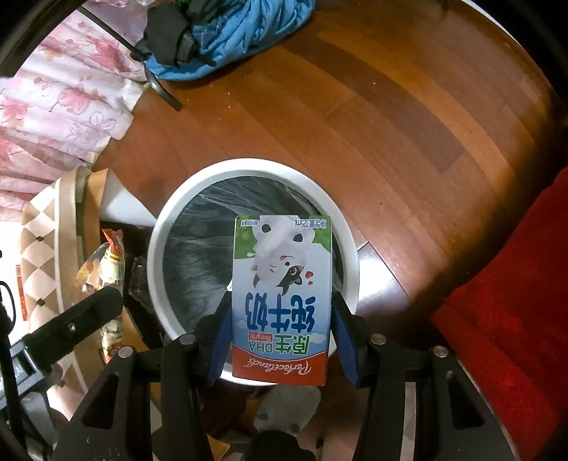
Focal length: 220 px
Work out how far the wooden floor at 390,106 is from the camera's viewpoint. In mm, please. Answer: Approximately 420 mm.
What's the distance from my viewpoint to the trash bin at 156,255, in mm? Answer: Close to 241 mm.
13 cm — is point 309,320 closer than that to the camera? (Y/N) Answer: Y
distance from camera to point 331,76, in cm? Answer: Depth: 46.1 cm.
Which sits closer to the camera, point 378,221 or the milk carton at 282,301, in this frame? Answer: The milk carton at 282,301, it seems.
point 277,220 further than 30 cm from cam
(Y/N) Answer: N
